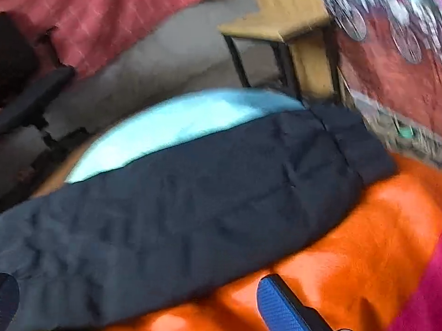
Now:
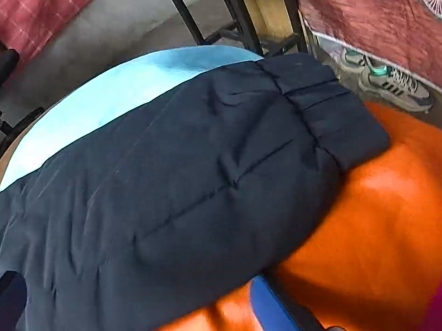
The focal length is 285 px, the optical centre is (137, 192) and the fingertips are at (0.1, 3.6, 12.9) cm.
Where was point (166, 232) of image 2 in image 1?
[245, 210]
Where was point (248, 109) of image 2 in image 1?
[302, 138]
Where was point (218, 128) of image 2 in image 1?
[281, 148]
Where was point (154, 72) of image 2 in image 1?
[225, 106]
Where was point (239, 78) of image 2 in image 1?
[297, 118]
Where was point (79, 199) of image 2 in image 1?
[168, 188]
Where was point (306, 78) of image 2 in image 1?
[343, 121]
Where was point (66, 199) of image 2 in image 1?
[153, 187]
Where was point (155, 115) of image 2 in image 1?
[232, 136]
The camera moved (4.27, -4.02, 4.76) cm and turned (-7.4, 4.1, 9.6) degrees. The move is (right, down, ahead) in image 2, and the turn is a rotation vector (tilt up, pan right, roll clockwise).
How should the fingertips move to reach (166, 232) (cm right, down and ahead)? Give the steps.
Match in image 1: (245, 210)
Lens distortion: small
Without the rotation = (245, 210) rotated by (7.4, -4.1, -9.6) degrees = (221, 157)
Parallax in y = 157 - 232 = -75 px
Pixels from centre = 157 - 192 = -35 px
Depth = (focal length × move down - pixels from centre × move ahead) / parallax = (285 × (-4.02) - (-35) × 4.76) / (-75) = (-1145.7 - (-166.6)) / (-75) = -979.1 / (-75) = 13.1 cm
Right of the camera = (x - centre x) × depth / focal length = (166 - 137) × 13.1 / 285 = 1.3 cm
Down from the camera = (y - centre y) × depth / focal length = (232 - 192) × 13.1 / 285 = 1.8 cm
Offset = (right, down, depth) - fingertips = (1.3, 1.8, 13.1) - (0.1, 3.6, 12.9) = (1.2, -1.8, 0.2) cm
Between the fingers? maybe
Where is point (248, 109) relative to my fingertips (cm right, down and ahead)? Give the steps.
Match in image 1: (302, 138)
Lens distortion: too large to triangulate
Estimated depth ≈ 13.9 cm
Right of the camera ≈ 5.9 cm
Down from the camera ≈ -4.4 cm
Offset = (right, down, depth) - fingertips = (5.9, -4.4, 13.9) - (0.1, 3.6, 12.9) = (5.8, -8.0, 1.0) cm
Between the fingers? no
